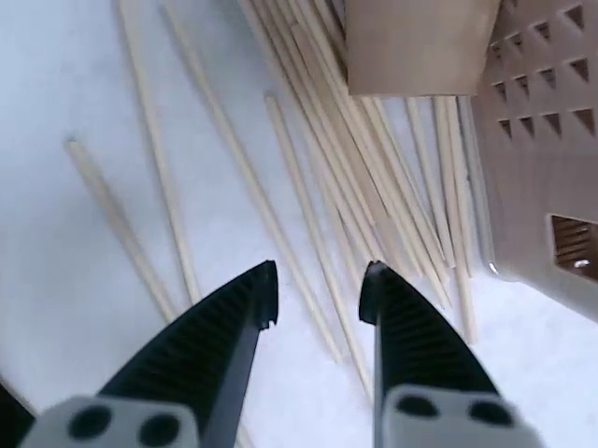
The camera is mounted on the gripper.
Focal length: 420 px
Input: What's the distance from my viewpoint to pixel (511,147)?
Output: About 18.7 cm
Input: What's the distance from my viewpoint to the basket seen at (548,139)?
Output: About 16.1 cm
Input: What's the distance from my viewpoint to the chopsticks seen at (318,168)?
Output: About 21.0 cm
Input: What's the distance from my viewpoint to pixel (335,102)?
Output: About 20.6 cm
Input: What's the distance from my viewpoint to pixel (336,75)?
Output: About 20.4 cm
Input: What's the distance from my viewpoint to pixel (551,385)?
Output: About 24.1 cm
